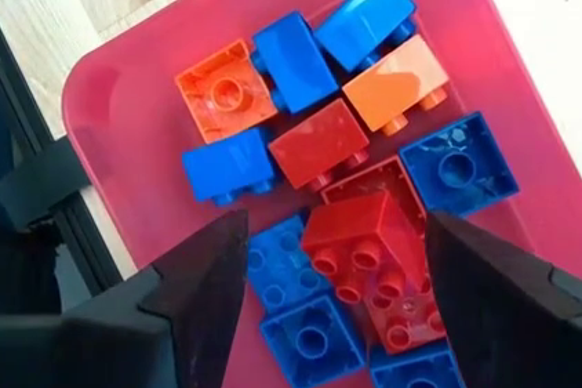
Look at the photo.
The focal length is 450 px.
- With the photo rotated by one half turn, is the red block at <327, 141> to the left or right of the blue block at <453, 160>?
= right
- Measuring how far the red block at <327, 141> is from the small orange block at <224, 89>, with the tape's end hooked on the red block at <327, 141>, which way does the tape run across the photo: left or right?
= left
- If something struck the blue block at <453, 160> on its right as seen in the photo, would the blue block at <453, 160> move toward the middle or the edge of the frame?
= the middle
